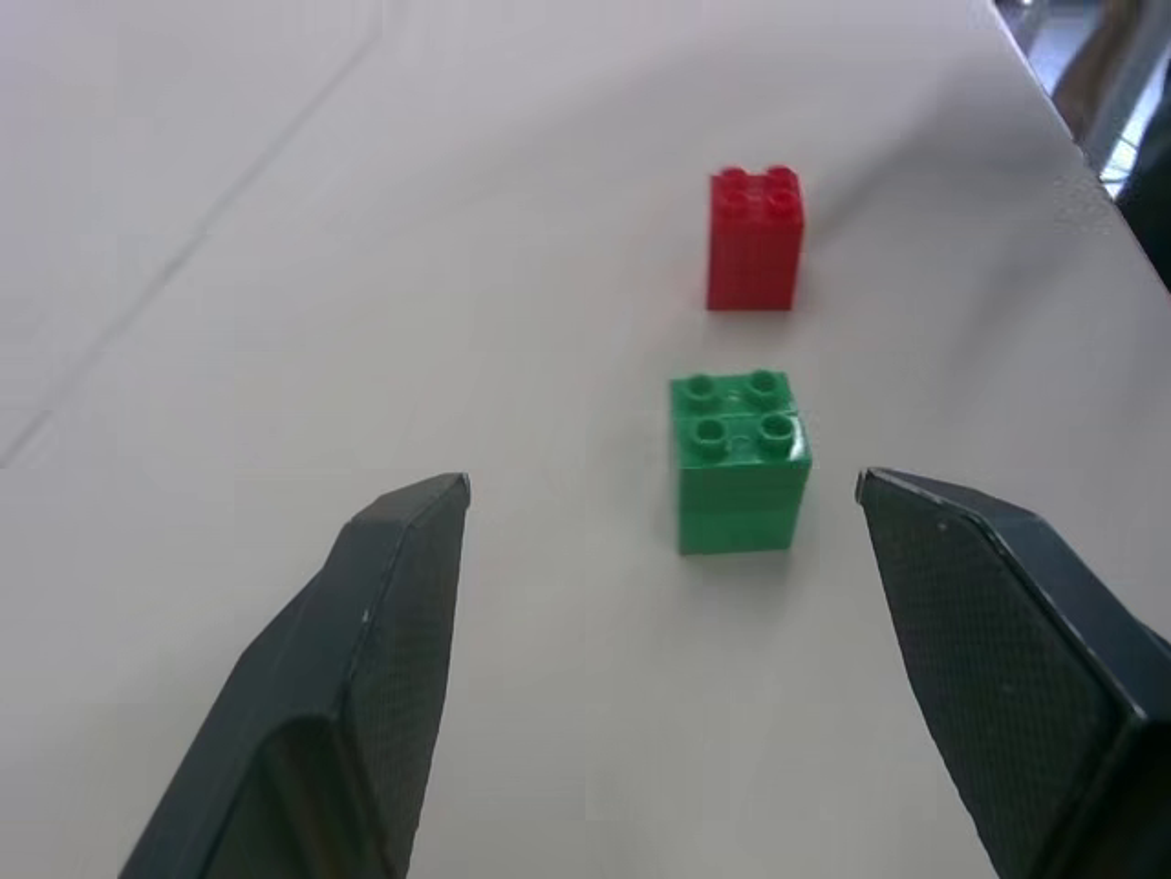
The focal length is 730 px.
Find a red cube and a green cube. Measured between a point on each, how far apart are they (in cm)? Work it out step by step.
Red cube: at (758, 238), depth: about 23.4 cm
Green cube: at (740, 458), depth: about 17.0 cm
Gap across the image: about 7.3 cm
Depth gap = 23.4 - 17.0 = 6.4 cm
Straight-line distance = sqrt(gap across the image^2 + depth gap^2) = sqrt(7.3^2 + 6.4^2) = 9.7 cm
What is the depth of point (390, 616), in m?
0.067
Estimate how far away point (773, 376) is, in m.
0.182
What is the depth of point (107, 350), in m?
0.287
